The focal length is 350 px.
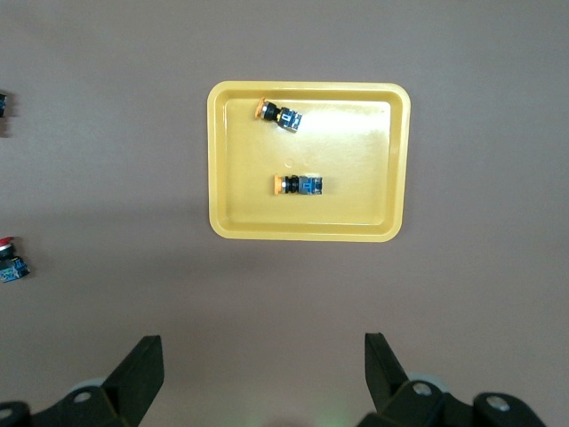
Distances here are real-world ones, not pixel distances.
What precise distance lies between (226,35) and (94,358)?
662mm

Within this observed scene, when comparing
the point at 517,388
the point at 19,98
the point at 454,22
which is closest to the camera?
the point at 454,22

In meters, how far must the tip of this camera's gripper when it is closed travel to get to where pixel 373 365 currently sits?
0.05

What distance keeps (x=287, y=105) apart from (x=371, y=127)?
14.8 cm

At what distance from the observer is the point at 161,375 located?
148 mm

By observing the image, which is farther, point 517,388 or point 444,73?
point 517,388

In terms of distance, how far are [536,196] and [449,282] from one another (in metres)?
0.21

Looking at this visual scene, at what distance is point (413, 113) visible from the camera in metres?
0.58

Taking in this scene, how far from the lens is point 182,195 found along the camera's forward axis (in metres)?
0.62

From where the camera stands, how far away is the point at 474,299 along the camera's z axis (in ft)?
2.08

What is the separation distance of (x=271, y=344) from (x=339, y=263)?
0.679 feet

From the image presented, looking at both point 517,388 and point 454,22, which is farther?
point 517,388

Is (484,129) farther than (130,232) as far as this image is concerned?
No

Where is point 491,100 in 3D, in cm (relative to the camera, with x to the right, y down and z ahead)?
(34.4, -19.2, 57.4)

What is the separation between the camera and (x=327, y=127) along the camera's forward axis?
592mm

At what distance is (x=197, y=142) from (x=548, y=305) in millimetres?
708

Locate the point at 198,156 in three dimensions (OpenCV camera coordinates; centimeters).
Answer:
(-15.5, -10.4, 60.8)

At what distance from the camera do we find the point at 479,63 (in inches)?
22.22

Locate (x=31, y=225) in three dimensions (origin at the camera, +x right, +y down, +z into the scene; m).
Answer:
(-0.480, 0.020, 0.641)

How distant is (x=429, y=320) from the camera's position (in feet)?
2.12

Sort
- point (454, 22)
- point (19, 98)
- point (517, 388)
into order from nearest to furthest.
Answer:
point (454, 22) < point (19, 98) < point (517, 388)

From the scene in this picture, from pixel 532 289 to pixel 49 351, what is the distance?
0.94 m

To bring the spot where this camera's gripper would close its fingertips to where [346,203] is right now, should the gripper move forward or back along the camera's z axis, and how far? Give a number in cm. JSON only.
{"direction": "forward", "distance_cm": 45.1}

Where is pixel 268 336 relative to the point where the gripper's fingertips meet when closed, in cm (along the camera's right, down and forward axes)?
(-2.5, 17.5, 49.8)

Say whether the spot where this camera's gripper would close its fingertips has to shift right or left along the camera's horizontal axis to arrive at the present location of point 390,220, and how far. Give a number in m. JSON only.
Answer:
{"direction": "right", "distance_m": 0.193}

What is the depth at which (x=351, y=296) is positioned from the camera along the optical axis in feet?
2.11

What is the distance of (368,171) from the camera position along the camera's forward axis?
60.3cm
